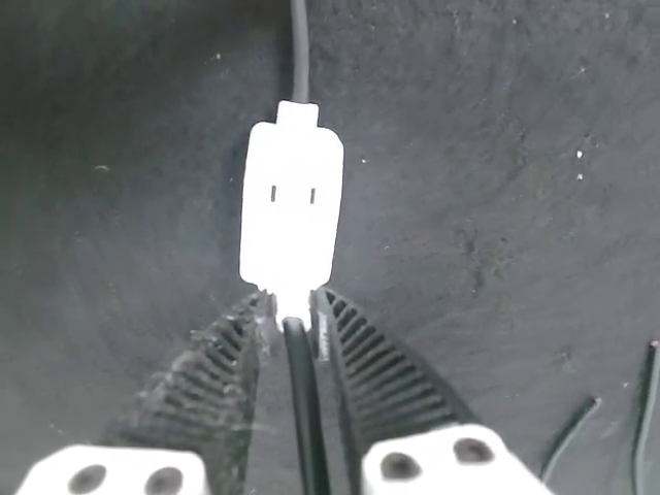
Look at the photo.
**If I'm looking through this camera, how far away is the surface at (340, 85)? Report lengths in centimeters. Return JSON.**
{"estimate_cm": 14.5}

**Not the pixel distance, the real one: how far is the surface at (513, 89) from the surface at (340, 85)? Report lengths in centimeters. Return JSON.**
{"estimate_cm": 5.7}

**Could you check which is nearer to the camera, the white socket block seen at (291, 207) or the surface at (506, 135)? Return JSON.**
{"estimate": "white socket block seen at (291, 207)"}

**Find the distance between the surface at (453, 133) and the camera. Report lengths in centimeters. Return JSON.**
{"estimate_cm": 15.7}

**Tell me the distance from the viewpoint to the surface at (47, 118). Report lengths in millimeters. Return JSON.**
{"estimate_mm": 137}

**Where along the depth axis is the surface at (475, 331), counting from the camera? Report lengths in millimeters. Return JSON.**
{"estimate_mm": 190}

